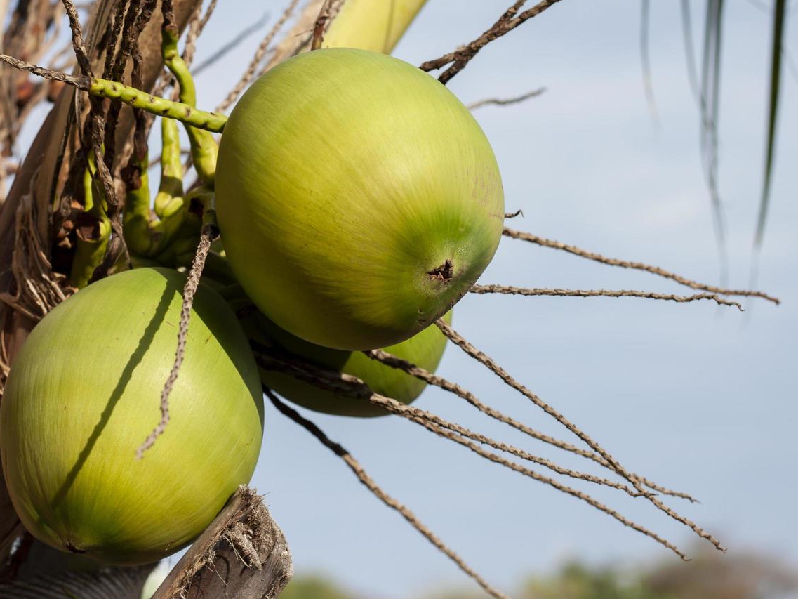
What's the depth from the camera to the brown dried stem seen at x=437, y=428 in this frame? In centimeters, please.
109.0
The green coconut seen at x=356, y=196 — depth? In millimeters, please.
919
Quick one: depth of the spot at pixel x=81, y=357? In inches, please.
37.9
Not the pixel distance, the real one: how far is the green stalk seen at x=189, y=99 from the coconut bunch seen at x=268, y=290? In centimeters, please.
19.4
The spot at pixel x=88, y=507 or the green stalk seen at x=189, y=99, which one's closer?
spot at pixel x=88, y=507
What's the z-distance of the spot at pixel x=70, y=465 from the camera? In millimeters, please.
945
